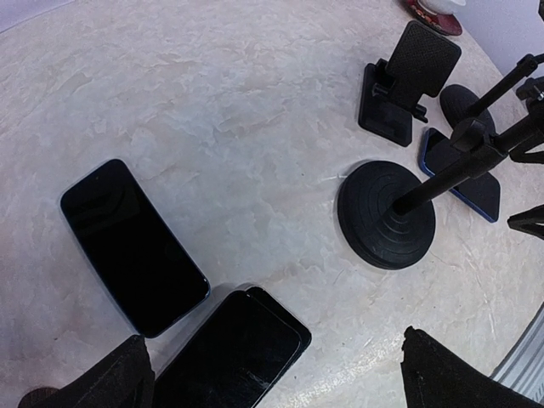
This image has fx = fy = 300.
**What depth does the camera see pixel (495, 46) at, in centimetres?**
About 52.7cm

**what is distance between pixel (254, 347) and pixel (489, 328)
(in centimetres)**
About 28.4cm

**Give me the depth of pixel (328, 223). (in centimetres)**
About 27.5cm

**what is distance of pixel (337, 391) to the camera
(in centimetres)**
About 22.3cm

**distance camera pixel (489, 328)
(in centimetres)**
About 27.4cm

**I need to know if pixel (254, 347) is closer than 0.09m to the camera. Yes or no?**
No

